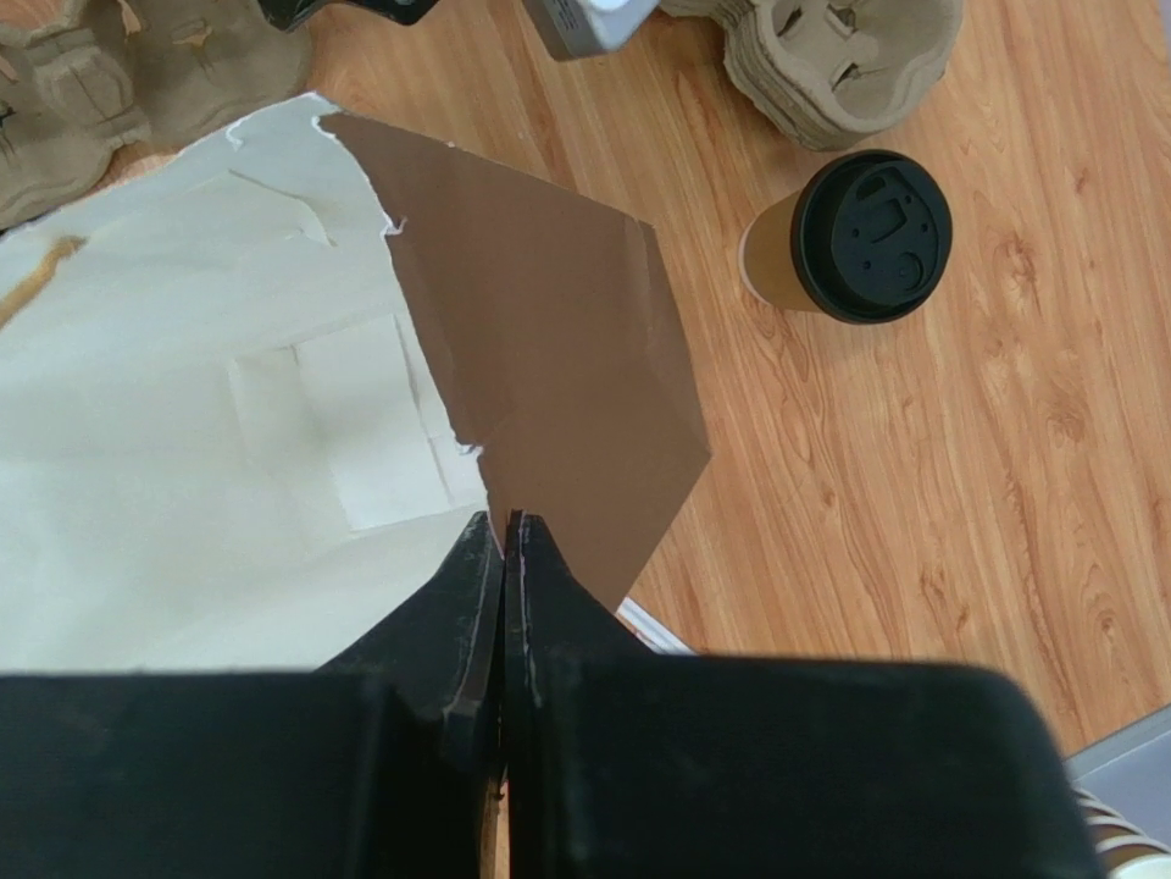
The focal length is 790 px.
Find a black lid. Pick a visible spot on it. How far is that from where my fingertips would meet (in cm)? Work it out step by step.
Where the fingertips would meet: at (501, 527), depth ≈ 14.9 cm
Black lid: at (871, 235), depth ≈ 39.6 cm
Ahead = object depth - fingertip depth = 39.6 - 14.9 = 24.7 cm
Right of the fingertips ≈ 18.6 cm
Down from the fingertips ≈ -11.9 cm
Distance = sqrt(ahead^2 + right^2 + down^2) = sqrt(24.7^2 + 18.6^2 + (-11.9)^2) = 33.1 cm
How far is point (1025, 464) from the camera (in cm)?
54.7
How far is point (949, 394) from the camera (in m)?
0.530
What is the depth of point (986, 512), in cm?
54.5
